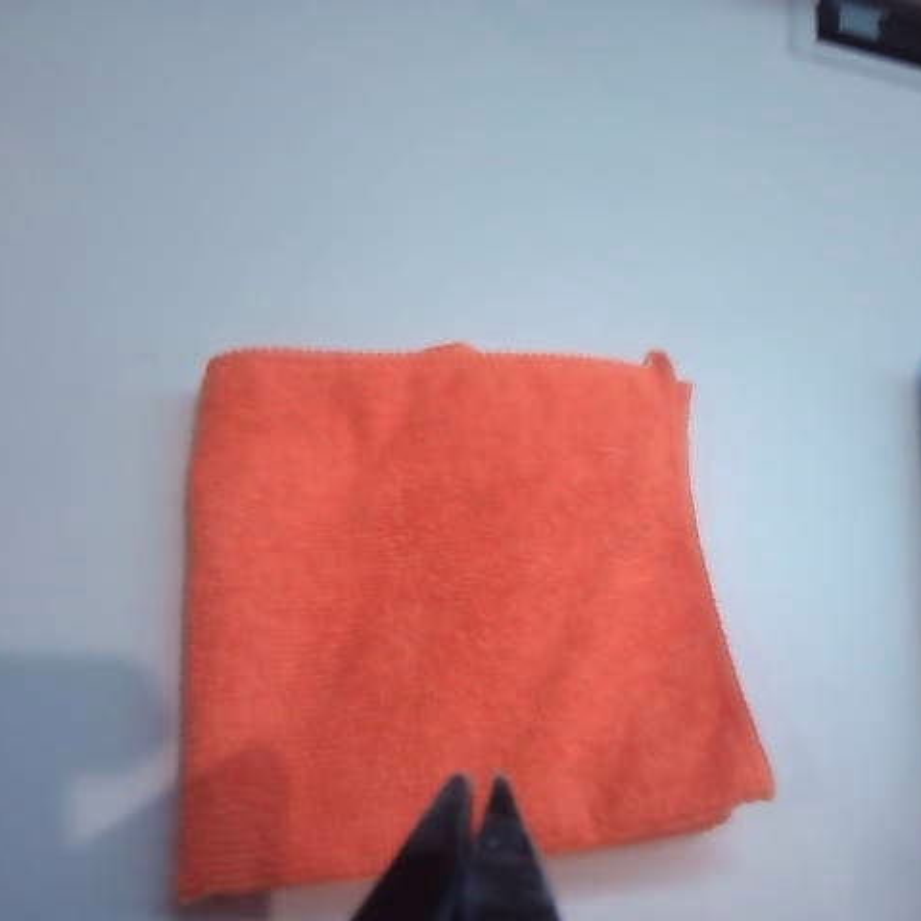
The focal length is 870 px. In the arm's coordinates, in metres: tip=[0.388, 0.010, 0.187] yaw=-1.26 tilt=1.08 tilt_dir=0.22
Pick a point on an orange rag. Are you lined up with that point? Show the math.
Orange rag: pixel (446, 565)
Going straight down, the gripper lands: below the picture
Offset right in the picture ≈ -0.002 m
Offset up in the picture ≈ 0.091 m
Picture right, in the arm's axes = (cos(yaw), sin(yaw)) = (cos(-1.26), sin(-1.26)) = (0.306, -0.952)
Picture up, in the arm's axes = (-sin(yaw), cos(yaw)) = (0.952, 0.306)
Move = offset right * picture right + offset up * picture up = -0.002 * (0.306, -0.952) + 0.091 * (0.952, 0.306) = (0.086, 0.030) m
Goal = tip + move = (0.388, 0.010) + (0.086, 0.030) = (0.474, 0.040) m
Distance to move = sqrt(0.086^2 + 0.030^2) = 0.091 m
Lined up (within 0.02 m)? 0.091 >= 0.02, so no
